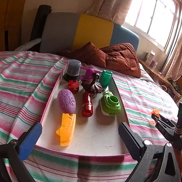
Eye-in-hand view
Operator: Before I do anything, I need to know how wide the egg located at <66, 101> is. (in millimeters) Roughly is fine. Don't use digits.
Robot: Forty millimetres
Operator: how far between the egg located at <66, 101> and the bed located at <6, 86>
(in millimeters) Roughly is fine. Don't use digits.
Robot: Two hundred twenty-two millimetres
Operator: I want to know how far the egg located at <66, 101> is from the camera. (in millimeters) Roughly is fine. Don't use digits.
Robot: Two hundred one millimetres
